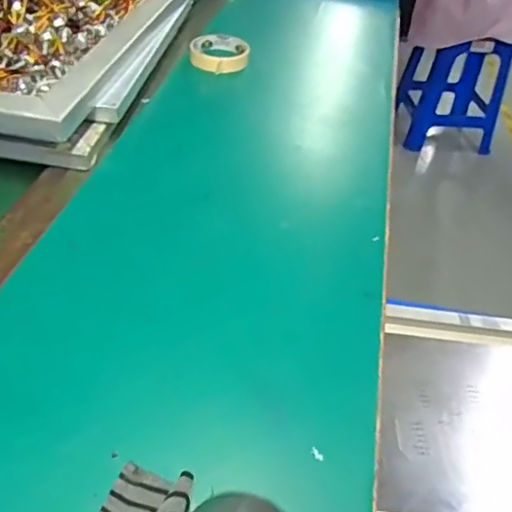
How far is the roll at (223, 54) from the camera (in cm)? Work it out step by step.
Endpoints: (189, 54), (249, 54)
True size ≈ 8.7 cm
Size in the image = 249 − 189 = 60 px
Focal length ≈ 580 px
Distance = focal length × true size / size in the image = 580 × 8.7 / 60 = 84.1 cm
